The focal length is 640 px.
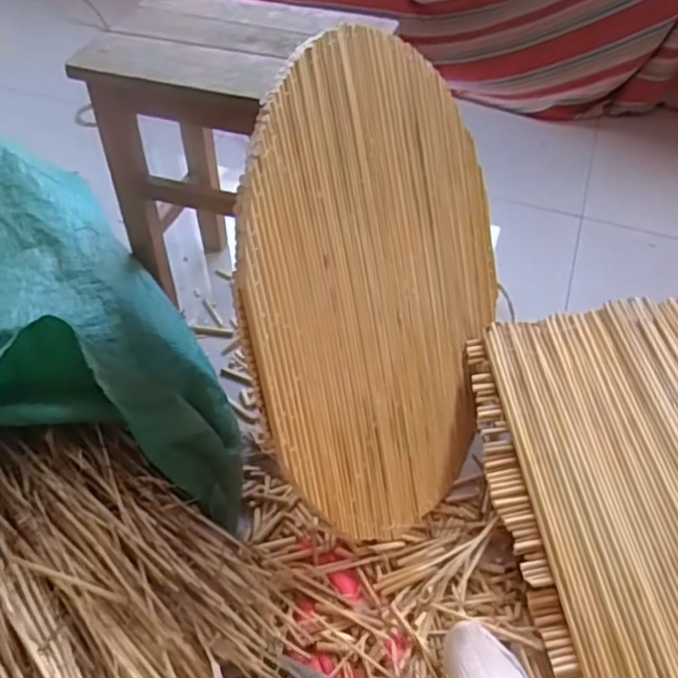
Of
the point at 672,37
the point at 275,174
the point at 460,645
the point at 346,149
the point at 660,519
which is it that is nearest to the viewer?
the point at 275,174

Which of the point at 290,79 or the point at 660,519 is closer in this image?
the point at 290,79

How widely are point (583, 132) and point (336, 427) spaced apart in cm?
117.0

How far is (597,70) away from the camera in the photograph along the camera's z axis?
1.448 meters

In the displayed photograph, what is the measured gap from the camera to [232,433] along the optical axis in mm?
817

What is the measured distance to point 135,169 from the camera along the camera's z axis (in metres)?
0.878

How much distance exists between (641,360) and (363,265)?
49.4cm

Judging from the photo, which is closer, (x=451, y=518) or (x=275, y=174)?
(x=275, y=174)

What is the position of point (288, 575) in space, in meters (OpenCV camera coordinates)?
(-0.061, 0.287, 0.774)

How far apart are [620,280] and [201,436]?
34.38 inches

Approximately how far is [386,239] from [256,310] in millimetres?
241

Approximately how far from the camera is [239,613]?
69.8 centimetres

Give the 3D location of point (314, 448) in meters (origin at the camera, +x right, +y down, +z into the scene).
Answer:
(-0.023, 0.104, 0.609)

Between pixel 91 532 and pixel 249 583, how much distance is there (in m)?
0.187

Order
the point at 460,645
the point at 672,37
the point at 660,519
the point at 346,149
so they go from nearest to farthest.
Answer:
1. the point at 346,149
2. the point at 460,645
3. the point at 660,519
4. the point at 672,37

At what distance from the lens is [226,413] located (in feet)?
2.716

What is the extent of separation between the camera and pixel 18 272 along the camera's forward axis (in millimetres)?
924

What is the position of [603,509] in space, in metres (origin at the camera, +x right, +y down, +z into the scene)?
(0.335, 0.216, 0.806)

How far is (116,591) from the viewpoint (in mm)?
684

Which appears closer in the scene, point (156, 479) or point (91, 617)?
point (91, 617)

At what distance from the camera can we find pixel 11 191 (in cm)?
101.2

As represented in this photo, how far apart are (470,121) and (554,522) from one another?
1.087 metres

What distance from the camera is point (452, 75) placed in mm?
1609
